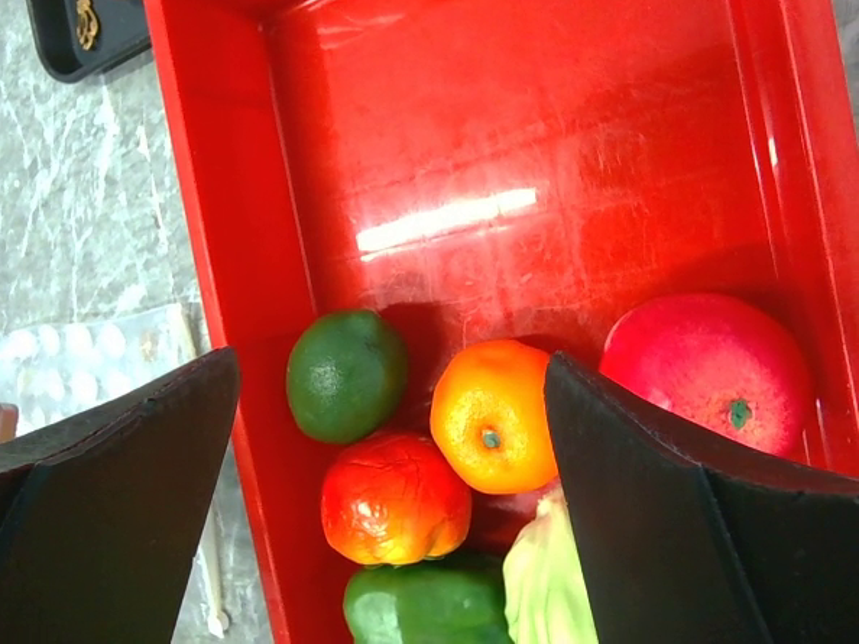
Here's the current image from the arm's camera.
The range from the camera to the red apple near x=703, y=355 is 21 cm.
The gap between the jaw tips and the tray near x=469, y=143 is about 19 cm.
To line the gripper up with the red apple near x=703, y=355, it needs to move 11 cm to the right.
